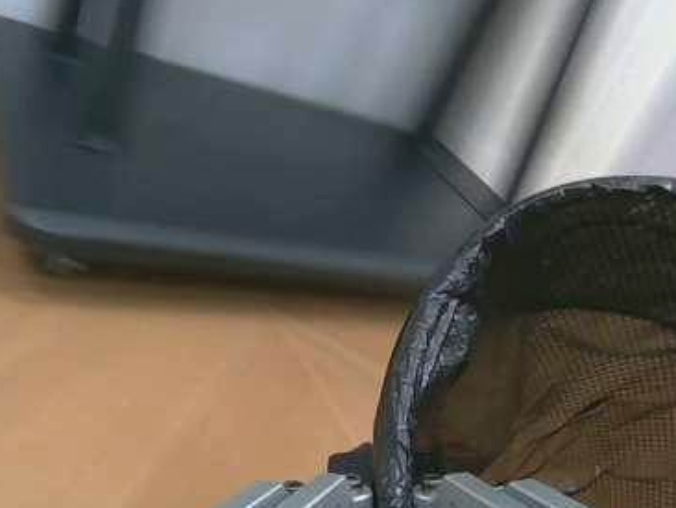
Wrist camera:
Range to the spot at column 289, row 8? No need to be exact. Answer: 102 centimeters or so.
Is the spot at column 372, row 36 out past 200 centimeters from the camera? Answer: No
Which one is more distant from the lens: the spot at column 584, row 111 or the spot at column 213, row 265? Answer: The farther one is the spot at column 584, row 111.
